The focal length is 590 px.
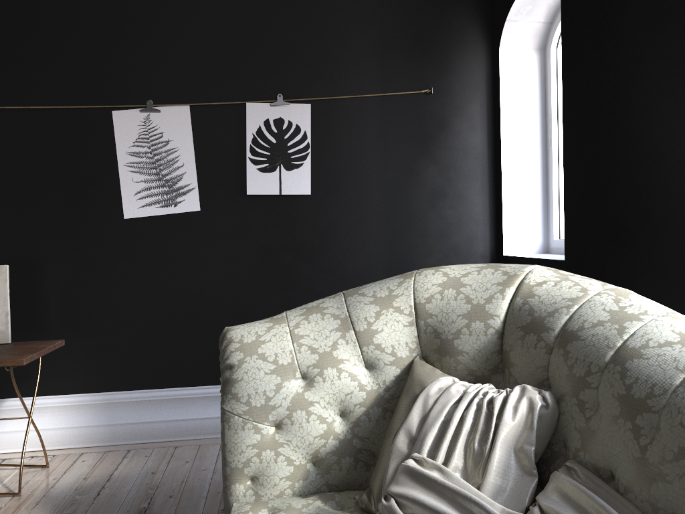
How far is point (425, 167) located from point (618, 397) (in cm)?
267

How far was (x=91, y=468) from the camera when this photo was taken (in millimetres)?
3322

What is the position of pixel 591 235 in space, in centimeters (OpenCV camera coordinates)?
(116, -16, 275)

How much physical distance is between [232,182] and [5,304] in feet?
4.81

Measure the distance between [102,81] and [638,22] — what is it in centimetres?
292

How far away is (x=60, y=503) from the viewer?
2.89 m

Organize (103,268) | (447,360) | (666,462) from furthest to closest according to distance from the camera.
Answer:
(103,268), (447,360), (666,462)

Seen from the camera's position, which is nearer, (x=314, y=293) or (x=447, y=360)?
(x=447, y=360)

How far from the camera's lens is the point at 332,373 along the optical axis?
1.96m

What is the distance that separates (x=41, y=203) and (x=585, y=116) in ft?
10.2

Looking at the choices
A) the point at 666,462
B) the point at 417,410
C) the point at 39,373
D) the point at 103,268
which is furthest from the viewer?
the point at 103,268

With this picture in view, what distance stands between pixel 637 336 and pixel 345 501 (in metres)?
0.97

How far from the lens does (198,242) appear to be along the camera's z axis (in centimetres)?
372

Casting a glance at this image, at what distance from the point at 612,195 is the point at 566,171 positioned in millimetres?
435

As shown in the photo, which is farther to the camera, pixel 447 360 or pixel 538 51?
pixel 538 51

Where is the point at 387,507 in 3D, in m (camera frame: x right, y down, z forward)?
(0.11, 0.56, 1.39)

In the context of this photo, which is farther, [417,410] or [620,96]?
[620,96]

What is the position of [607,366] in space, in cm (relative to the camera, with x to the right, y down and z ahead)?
(65, 24, 144)

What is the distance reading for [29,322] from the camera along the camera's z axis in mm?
3635

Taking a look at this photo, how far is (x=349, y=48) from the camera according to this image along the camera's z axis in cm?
376

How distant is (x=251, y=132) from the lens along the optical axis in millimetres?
3703

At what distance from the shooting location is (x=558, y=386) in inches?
62.0

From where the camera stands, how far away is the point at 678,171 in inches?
84.3
